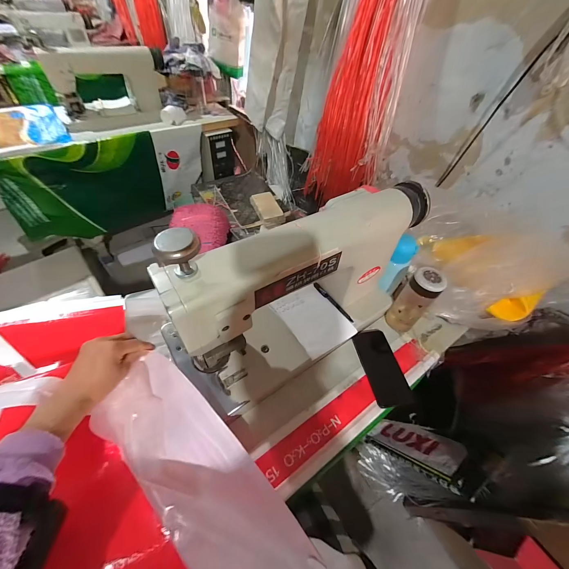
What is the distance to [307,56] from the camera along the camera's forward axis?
1.04 meters

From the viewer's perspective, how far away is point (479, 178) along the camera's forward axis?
0.76 metres

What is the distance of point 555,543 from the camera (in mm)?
472

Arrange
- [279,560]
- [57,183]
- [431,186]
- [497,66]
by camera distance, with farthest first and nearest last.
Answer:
[57,183]
[431,186]
[497,66]
[279,560]

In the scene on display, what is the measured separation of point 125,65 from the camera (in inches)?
46.86

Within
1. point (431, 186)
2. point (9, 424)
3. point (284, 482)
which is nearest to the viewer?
point (9, 424)

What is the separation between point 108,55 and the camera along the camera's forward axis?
113.9cm

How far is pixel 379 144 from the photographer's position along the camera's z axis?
0.88 meters

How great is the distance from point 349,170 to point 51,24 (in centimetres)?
242.2

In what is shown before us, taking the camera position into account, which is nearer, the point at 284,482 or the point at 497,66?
the point at 284,482

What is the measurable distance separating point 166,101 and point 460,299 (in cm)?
160.1

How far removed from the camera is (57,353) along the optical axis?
19.44 inches

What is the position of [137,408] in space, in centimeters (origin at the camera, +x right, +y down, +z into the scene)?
(-22.9, 19.2, 39.8)

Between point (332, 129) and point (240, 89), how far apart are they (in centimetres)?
121.0

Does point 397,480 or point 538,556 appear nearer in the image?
point 538,556

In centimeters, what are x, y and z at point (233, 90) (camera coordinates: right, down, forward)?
(-34.0, -129.4, 170.9)

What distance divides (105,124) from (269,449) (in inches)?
59.80

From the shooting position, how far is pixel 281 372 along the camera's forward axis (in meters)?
0.50

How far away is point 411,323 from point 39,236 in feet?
5.72

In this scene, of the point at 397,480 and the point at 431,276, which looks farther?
the point at 397,480

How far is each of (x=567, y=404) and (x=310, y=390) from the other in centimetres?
59.7

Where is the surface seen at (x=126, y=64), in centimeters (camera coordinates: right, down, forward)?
(-73.6, -102.5, 119.3)

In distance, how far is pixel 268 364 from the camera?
0.51m
